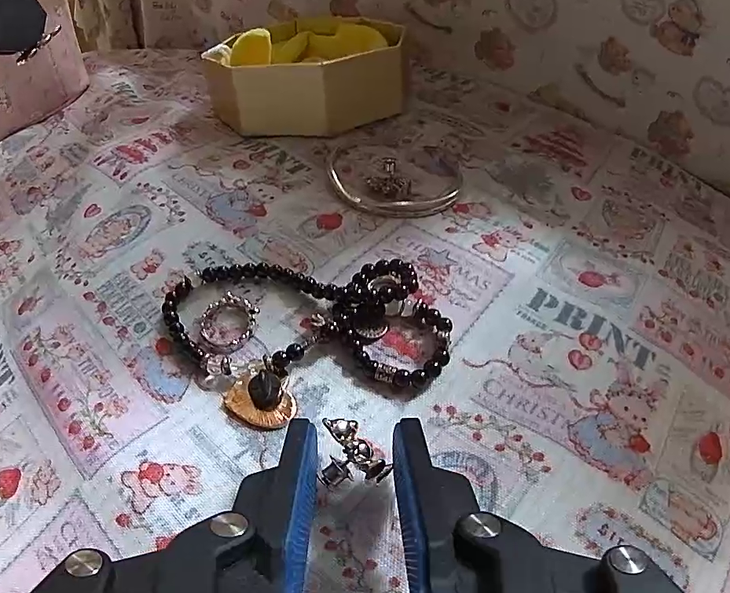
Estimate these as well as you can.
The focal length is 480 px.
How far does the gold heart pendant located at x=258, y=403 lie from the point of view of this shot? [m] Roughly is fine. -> approx. 0.15 meters
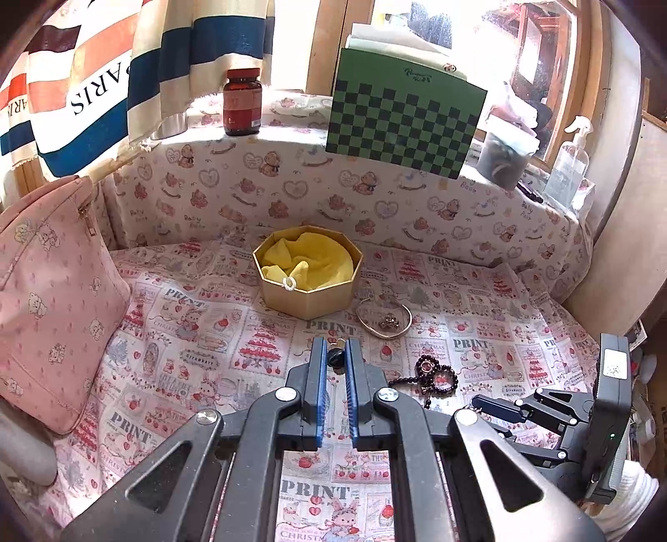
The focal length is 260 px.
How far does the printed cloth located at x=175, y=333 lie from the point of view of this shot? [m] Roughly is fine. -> approx. 0.23 meters
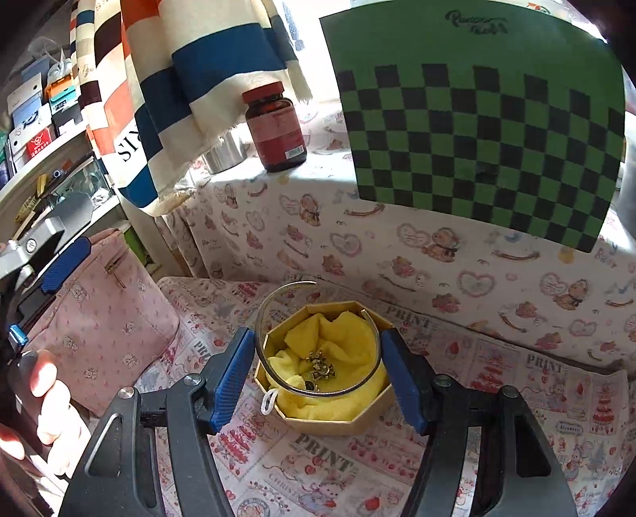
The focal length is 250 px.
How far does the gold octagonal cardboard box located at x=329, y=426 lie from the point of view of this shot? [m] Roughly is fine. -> approx. 0.15 meters
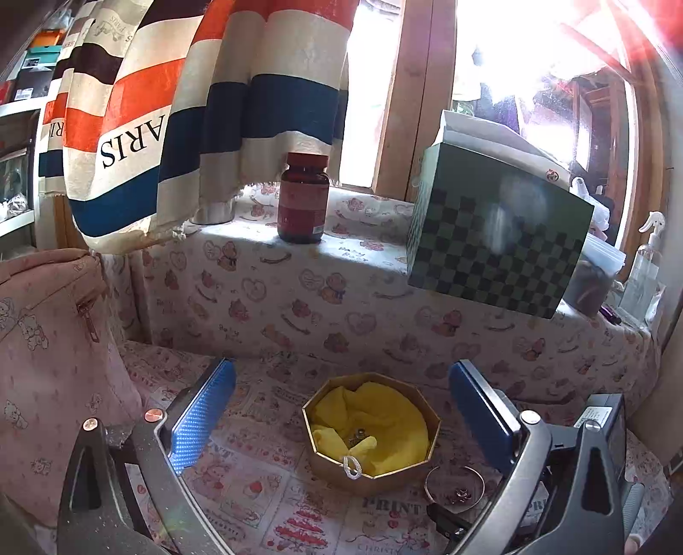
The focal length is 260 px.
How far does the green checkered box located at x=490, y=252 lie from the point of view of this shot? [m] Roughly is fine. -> approx. 0.21 meters
